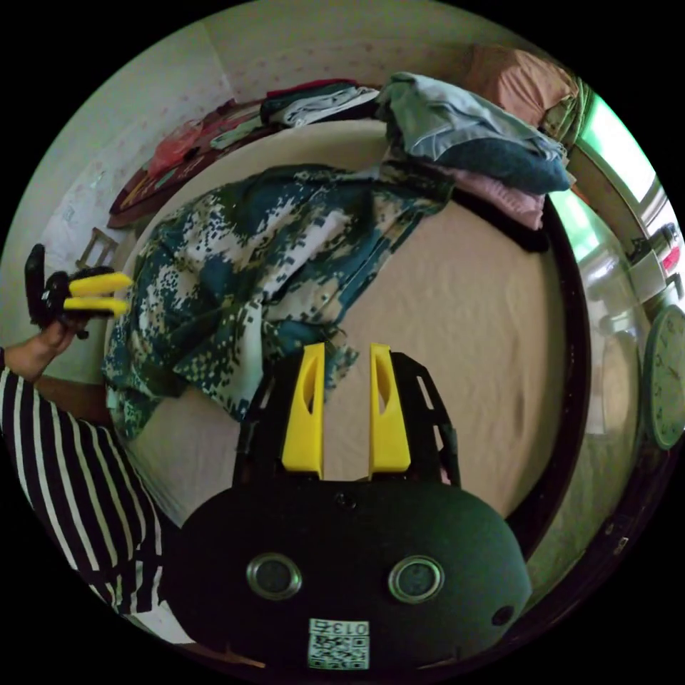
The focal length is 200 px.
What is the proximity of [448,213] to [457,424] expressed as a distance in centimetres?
28.4

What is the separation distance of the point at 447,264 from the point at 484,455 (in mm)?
215

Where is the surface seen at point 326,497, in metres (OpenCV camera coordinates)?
(-0.005, 0.040, 0.045)

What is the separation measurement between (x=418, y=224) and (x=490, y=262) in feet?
0.36

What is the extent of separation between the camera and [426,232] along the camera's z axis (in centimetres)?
22.4

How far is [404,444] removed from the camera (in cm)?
6.4

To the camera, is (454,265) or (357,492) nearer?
(357,492)

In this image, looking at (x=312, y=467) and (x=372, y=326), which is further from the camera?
(x=372, y=326)

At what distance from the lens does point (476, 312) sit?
0.632 ft

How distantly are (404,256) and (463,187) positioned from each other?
205mm

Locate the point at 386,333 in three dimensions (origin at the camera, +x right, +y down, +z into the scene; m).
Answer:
(0.042, -0.015, 0.196)

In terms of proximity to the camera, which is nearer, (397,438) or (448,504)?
(448,504)

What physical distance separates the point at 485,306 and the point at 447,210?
166 millimetres

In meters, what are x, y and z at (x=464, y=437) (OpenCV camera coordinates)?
(0.115, 0.085, 0.161)

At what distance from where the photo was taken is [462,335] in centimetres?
18.8

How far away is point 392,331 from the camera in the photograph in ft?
0.64

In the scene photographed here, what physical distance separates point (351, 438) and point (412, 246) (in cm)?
22.6

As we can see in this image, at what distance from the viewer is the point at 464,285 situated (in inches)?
7.96

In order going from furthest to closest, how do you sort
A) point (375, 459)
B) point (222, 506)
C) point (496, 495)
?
point (496, 495) → point (375, 459) → point (222, 506)

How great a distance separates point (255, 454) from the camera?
6.2 cm

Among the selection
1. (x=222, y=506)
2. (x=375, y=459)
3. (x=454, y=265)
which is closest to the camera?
(x=222, y=506)

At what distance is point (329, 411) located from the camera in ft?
0.57

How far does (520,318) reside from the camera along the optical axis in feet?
0.61
